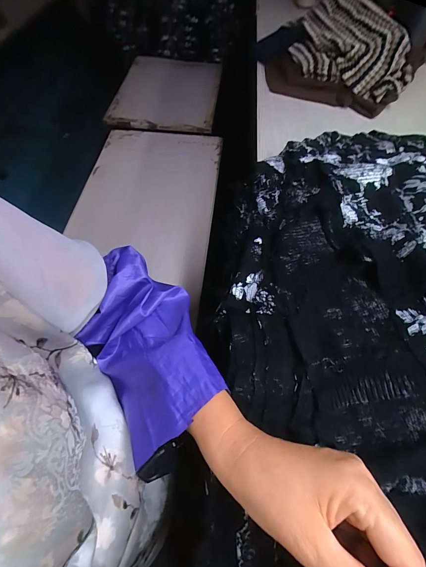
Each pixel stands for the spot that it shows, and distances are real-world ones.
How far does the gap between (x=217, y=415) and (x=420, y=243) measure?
0.227 meters

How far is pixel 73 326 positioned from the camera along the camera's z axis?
22.9cm

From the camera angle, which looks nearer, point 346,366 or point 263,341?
point 346,366

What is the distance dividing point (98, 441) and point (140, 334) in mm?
106

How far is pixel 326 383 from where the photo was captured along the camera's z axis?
0.236m

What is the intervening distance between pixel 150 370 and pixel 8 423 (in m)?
0.103

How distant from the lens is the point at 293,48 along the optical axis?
0.613 meters

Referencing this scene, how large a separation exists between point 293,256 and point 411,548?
0.232 metres

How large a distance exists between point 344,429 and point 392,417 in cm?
3.6

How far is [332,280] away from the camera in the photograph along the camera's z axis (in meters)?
0.277

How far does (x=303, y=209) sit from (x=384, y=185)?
0.095 m

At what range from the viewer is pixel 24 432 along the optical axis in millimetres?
156

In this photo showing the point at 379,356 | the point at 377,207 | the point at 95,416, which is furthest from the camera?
the point at 377,207

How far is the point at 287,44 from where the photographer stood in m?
0.632

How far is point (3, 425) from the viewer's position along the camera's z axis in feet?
0.484

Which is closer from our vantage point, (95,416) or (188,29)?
(95,416)

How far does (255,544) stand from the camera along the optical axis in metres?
0.197

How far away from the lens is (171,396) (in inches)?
8.59

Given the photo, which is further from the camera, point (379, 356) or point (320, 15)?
point (320, 15)

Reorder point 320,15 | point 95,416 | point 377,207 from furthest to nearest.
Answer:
point 320,15 > point 377,207 > point 95,416

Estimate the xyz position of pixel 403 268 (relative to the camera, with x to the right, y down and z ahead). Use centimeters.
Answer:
(16.9, -1.3, 25.0)

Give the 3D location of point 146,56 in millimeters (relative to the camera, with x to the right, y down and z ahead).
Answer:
(-289, -983, 1291)

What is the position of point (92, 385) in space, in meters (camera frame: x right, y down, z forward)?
(-0.112, 0.096, 0.268)
